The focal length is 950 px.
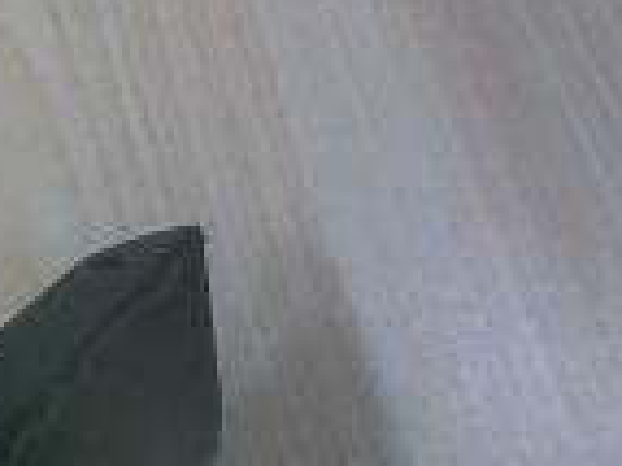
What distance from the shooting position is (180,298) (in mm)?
84

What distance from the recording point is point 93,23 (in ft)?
0.452

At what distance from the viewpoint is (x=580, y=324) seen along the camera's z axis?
104 millimetres

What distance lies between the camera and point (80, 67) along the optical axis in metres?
0.134

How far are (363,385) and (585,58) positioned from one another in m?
0.052

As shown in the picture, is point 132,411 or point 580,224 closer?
point 132,411

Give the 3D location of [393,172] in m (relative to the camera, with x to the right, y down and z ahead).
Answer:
(0.011, -0.008, 0.118)

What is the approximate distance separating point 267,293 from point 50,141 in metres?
0.037

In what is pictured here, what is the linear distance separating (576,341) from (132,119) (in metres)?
0.064

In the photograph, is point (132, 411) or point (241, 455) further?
point (241, 455)

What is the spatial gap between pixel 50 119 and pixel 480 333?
0.063 meters

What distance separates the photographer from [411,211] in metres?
0.115

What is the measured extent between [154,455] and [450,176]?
5.2 centimetres

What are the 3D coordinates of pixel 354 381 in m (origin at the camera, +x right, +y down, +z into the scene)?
(0.005, 0.016, 0.106)

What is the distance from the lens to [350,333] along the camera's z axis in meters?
0.109

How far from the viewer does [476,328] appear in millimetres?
106

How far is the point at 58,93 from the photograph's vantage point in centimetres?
13.3

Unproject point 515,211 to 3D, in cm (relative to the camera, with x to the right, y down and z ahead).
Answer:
(2.5, -0.3, 11.2)

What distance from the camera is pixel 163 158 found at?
12.5cm
